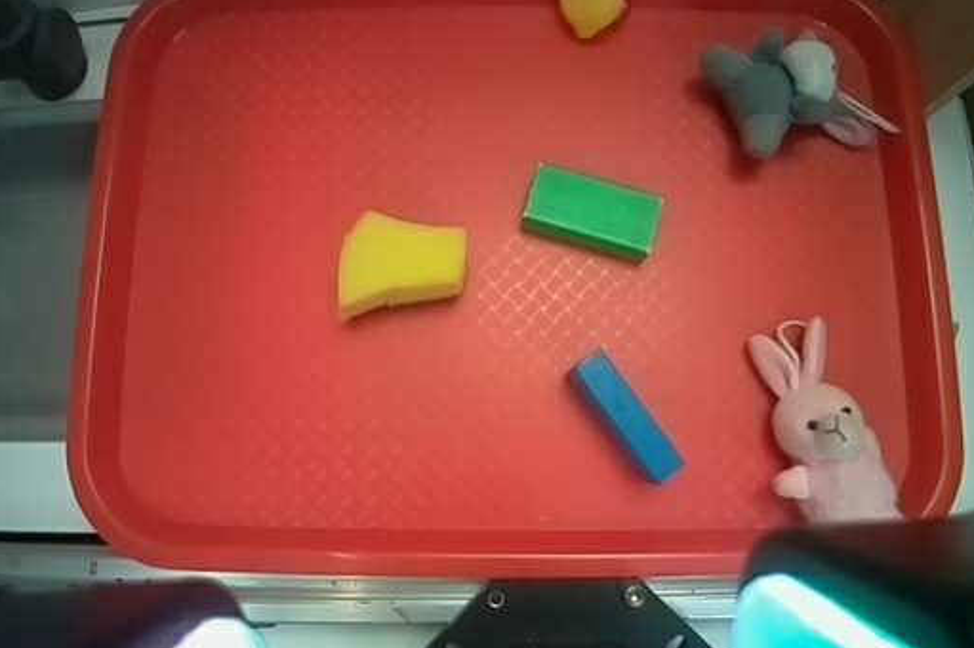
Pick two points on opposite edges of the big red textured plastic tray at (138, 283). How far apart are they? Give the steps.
Real size ≈ 40.9 cm
Opposite edges: (84, 267), (942, 267)
Apparent size = 942 - 84 = 858 px
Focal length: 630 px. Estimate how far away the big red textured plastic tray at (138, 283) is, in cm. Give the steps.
Depth = focal length · real size / apparent size = 630 · 40.9 / 858 = 30.0 cm
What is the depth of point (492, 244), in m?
0.306
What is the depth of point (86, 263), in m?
0.287
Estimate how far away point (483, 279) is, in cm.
30.4
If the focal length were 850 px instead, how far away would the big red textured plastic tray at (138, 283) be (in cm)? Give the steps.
Depth = focal length · real size / apparent size = 850 · 40.9 / 858 = 40.5 cm
